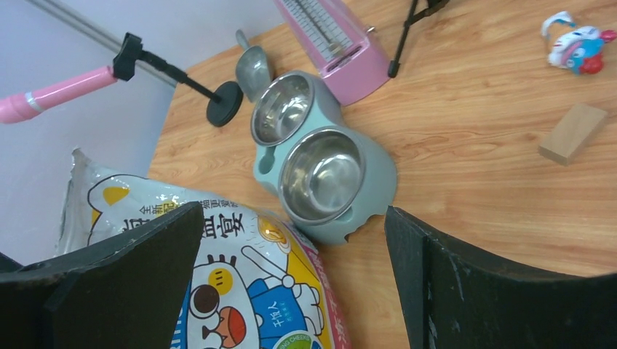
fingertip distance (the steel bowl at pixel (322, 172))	29.8 cm.
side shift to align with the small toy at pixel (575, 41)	25.7 cm to the right.
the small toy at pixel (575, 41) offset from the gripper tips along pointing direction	19.8 cm.
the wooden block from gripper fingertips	28.8 cm.
